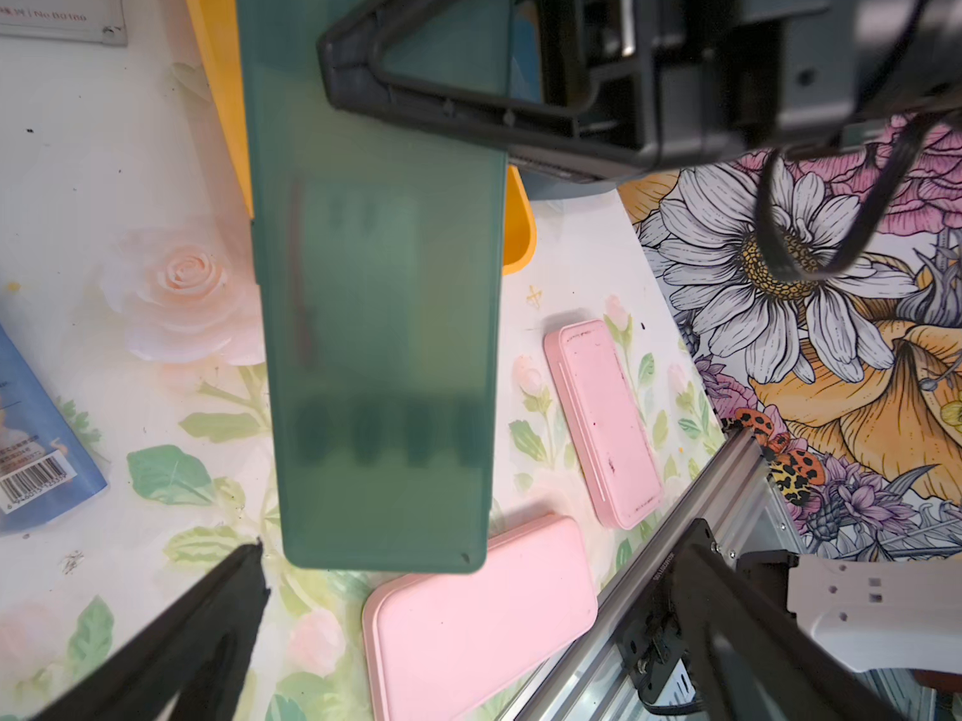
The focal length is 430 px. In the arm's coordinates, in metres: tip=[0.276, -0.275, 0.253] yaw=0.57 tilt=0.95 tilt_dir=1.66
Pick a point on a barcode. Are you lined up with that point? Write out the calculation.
Barcode: at (51, 471)
Going straight down, the gripper lands at: (382, 544)
Error right in the picture ≈ -0.121 m
Error up in the picture ≈ 0.025 m
Picture right, in the arm's axes = (cos(yaw), sin(yaw)) = (cos(0.57), sin(0.57)) = (0.842, 0.540)
Picture up, in the arm's axes = (-sin(yaw), cos(yaw)) = (-0.540, 0.842)
Move = error right × picture right + error up × picture up = -0.121 × (0.842, 0.540) + 0.025 × (-0.540, 0.842) = (-0.115, -0.044) m
Target = tip + move = (0.276, -0.275) + (-0.115, -0.044) = (0.161, -0.319) m
Distance to move = √((-0.115)² + (-0.044)²) = 0.123 m
Lined up (within 0.02 m)? 0.123 ≥ 0.02, so no
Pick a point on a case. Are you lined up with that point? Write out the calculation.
Case: at (579, 350)
Going straight down, the gripper lands at: (382, 544)
Error right in the picture ≈ 0.275 m
Error up in the picture ≈ 0.147 m
Picture right, in the arm's axes = (cos(yaw), sin(yaw)) = (cos(0.57), sin(0.57)) = (0.842, 0.540)
Picture up, in the arm's axes = (-sin(yaw), cos(yaw)) = (-0.540, 0.842)
Move = error right × picture right + error up × picture up = 0.275 × (0.842, 0.540) + 0.147 × (-0.540, 0.842) = (0.152, 0.272) m
Target = tip + move = (0.276, -0.275) + (0.152, 0.272) = (0.428, -0.003) m
Distance to move = √(0.152² + 0.272²) = 0.312 m
Lined up (within 0.02 m)? 0.312 ≥ 0.02, so no
